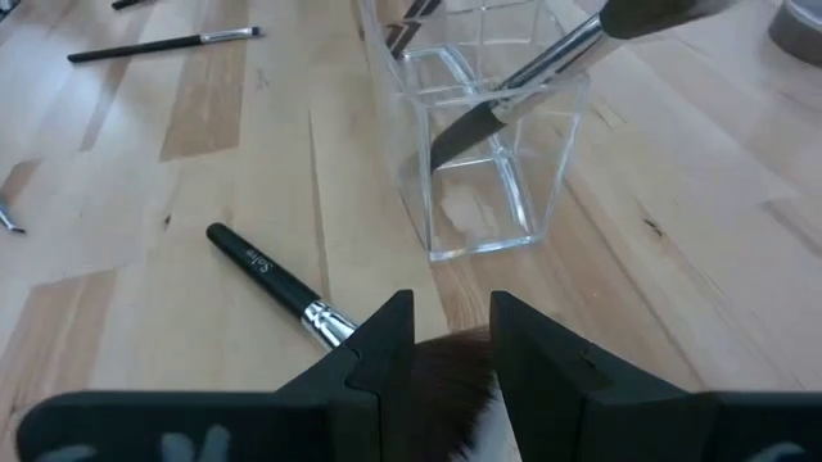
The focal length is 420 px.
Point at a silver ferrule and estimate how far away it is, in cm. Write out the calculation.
Location: (326, 322)
Endpoints: (315, 336), (336, 312)
Apparent size = sqrt((336 - 315)**2 + (336 - 312)**2) = 32 px
Real size ~ 1.2 cm
Depth = focal length * real size / apparent size = 420 * 1.2 / 32 = 15.8 cm
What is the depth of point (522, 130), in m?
0.234
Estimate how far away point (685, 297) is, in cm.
16.3
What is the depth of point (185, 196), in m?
0.218
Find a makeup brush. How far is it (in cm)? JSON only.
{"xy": [586, 42], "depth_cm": 11.0}
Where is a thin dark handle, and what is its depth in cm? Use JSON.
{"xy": [270, 275], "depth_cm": 17.1}
